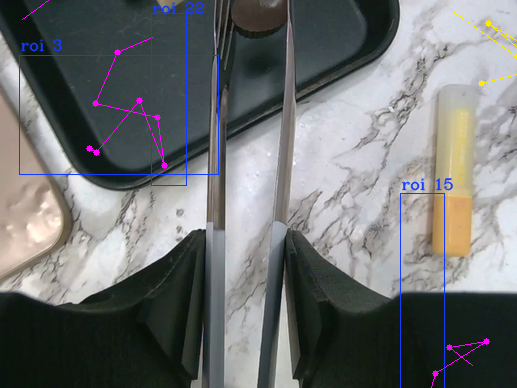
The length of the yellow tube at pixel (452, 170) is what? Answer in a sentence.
Taking its longest dimension, the yellow tube at pixel (452, 170) measures about 4.6 in.
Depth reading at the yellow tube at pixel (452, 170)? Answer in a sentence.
Seen from the camera, the yellow tube at pixel (452, 170) lies at a depth of 8.4 in.
